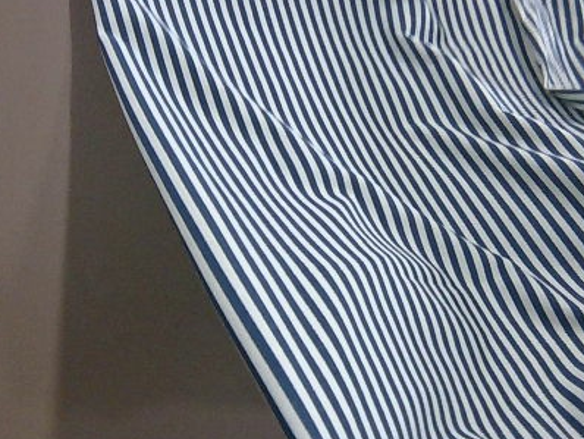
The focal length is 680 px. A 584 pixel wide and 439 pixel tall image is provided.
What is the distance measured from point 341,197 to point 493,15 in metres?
0.159

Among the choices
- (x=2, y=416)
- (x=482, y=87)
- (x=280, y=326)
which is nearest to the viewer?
(x=280, y=326)

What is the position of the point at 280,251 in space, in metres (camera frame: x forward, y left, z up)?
(0.317, 0.005, -0.015)

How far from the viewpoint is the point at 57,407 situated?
334 millimetres

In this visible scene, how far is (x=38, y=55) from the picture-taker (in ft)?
1.139

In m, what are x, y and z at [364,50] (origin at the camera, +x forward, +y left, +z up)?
(0.389, -0.042, 0.097)

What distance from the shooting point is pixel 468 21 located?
0.411 m

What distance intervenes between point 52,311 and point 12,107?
10.4 cm

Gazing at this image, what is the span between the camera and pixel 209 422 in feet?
1.132

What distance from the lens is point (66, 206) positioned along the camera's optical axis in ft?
1.120

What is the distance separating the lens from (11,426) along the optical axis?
330 millimetres

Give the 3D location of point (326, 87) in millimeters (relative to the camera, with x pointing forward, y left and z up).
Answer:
(381, -19, 74)

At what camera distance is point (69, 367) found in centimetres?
33.6

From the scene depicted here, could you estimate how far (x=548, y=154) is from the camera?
0.391 metres

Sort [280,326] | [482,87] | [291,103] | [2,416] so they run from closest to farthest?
[280,326], [2,416], [291,103], [482,87]

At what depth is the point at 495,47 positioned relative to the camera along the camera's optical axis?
41.2cm

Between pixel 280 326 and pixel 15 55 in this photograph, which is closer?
pixel 280 326

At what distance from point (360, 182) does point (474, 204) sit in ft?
0.219

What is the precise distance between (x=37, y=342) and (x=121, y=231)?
67 millimetres

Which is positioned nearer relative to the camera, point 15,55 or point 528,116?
point 15,55

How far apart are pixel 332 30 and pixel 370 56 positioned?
2.7 centimetres

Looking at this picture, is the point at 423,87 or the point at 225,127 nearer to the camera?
the point at 225,127

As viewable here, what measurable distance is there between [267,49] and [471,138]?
127mm
